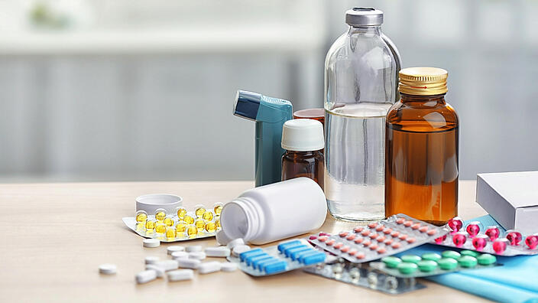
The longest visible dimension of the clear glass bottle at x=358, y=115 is 0.160 metres.
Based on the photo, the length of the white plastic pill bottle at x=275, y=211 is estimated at 0.075 metres.
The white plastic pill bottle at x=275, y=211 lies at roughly 0.772 metres from the camera.
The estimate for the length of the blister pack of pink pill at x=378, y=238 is 0.091 metres.
